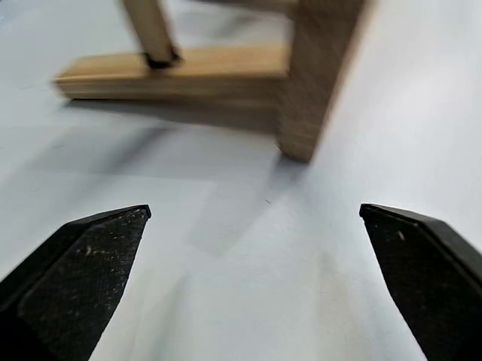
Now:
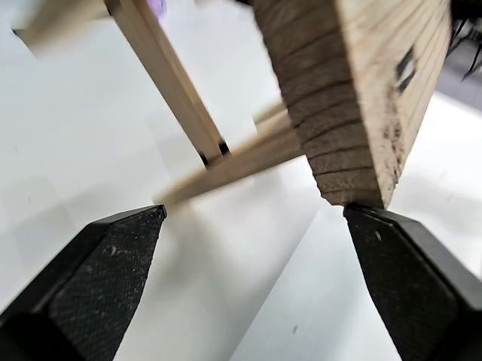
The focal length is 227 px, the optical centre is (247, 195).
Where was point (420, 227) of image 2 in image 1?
on the gripper
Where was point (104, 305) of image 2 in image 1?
on the gripper
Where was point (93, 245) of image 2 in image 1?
on the gripper
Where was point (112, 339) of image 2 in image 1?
on the gripper
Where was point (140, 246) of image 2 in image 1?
on the gripper
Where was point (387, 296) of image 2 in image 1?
on the gripper
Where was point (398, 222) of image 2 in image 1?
on the gripper
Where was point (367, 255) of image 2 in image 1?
on the gripper
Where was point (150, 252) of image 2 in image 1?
on the gripper
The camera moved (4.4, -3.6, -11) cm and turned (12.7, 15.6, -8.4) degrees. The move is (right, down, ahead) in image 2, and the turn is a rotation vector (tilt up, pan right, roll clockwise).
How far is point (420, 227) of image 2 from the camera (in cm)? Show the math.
In image 1: it moves with the camera, so can't triangulate
Estimated depth: about 6.5 cm
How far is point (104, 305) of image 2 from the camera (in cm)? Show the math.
In image 1: it moves with the camera, so can't triangulate
Estimated depth: about 6.2 cm
